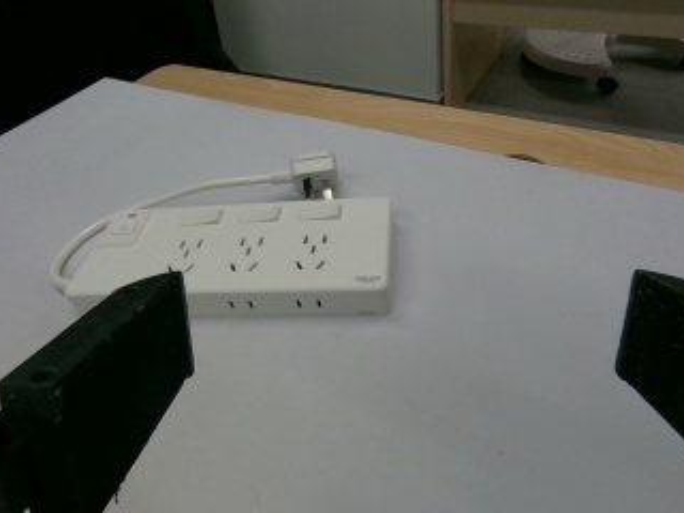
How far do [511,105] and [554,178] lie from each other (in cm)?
144.4

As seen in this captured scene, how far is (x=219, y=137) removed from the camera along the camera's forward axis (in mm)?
475

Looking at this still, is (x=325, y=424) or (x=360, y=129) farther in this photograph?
(x=360, y=129)

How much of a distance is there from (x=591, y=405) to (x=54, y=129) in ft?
1.985

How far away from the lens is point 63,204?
0.434 metres

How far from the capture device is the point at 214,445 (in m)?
0.244

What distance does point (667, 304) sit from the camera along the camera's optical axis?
0.079m

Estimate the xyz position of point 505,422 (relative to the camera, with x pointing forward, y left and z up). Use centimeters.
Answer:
(22.7, -8.1, -8.2)

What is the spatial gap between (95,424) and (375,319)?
0.226m

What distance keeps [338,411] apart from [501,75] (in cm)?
186.9

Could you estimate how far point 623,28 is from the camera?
1.198m

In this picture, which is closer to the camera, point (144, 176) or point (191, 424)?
point (191, 424)

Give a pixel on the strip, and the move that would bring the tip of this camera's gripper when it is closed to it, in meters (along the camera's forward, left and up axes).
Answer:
(251, 261), offset (0.190, 0.071, 0.003)

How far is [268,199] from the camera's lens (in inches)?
15.27

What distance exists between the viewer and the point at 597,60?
5.103ft

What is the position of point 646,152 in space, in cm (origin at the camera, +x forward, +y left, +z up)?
(38.9, -26.4, 9.0)

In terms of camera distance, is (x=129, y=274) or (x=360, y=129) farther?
(x=360, y=129)

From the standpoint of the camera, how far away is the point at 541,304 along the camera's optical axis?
27.3cm
